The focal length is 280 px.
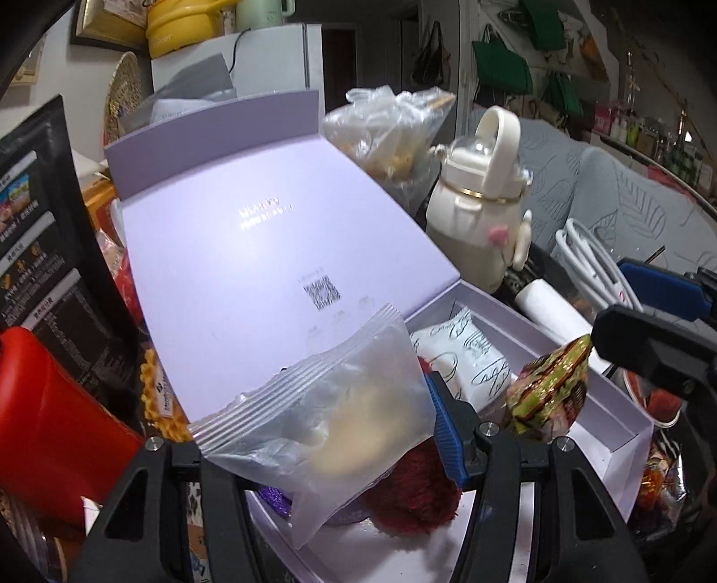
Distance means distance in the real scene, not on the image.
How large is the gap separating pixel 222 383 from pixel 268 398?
7.4cm

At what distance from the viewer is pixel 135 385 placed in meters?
0.17

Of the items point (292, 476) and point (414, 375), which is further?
point (414, 375)

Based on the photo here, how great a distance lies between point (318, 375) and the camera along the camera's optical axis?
0.09m

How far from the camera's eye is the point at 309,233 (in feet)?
0.64

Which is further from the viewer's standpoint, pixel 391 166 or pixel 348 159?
pixel 391 166

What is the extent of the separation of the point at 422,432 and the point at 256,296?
0.404 feet

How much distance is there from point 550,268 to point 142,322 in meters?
0.50

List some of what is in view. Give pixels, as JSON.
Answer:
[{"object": "lilac box", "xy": [628, 442]}]

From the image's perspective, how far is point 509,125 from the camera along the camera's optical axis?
0.15m

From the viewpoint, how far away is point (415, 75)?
149.2cm

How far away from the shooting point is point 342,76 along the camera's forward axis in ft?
8.56

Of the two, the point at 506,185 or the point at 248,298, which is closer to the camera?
the point at 248,298

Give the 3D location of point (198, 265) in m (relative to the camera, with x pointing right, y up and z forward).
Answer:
(-0.106, 0.026, 0.161)

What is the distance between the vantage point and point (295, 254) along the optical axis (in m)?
0.18

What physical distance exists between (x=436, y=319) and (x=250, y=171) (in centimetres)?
20.4

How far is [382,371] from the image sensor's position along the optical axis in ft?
0.33

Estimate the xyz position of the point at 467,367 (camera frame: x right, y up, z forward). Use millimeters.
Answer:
(68, -40, 157)
